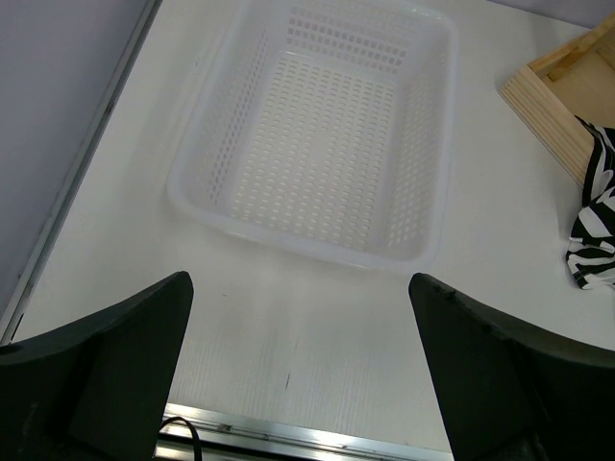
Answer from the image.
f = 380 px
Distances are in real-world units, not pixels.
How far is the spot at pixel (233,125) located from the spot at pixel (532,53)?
about 20 inches
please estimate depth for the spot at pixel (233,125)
about 18 inches
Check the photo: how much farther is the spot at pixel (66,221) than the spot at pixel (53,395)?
about 14 inches
